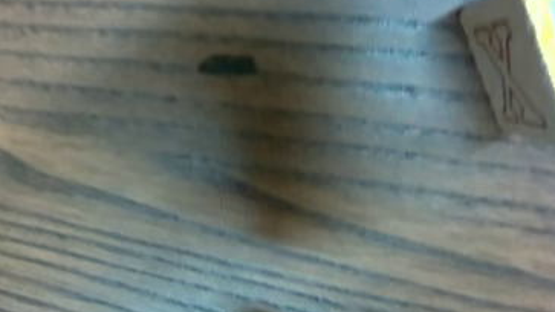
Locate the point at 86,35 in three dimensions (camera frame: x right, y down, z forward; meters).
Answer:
(-0.046, -0.029, 0.117)

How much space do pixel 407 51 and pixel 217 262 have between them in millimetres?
66

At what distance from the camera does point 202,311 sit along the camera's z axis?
0.126m

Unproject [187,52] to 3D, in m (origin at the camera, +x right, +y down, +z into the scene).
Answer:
(-0.021, -0.024, 0.117)

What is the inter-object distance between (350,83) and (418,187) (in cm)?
2.9

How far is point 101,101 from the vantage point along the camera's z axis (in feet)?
0.390

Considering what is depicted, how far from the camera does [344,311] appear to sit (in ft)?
0.410

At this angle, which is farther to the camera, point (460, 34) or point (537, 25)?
point (460, 34)

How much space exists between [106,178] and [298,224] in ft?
0.163

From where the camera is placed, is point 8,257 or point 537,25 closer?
point 537,25

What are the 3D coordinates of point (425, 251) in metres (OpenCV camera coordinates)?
(0.035, 0.023, 0.122)

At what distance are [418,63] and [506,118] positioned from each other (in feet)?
0.071

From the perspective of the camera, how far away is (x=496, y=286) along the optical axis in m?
0.123

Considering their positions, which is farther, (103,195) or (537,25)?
(103,195)

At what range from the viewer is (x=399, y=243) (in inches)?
4.81

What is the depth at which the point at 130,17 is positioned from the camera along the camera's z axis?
116 millimetres

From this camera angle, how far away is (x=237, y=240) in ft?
0.404

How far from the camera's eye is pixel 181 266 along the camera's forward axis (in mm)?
124

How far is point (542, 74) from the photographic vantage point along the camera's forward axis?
0.288ft

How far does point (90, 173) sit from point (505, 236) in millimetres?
101
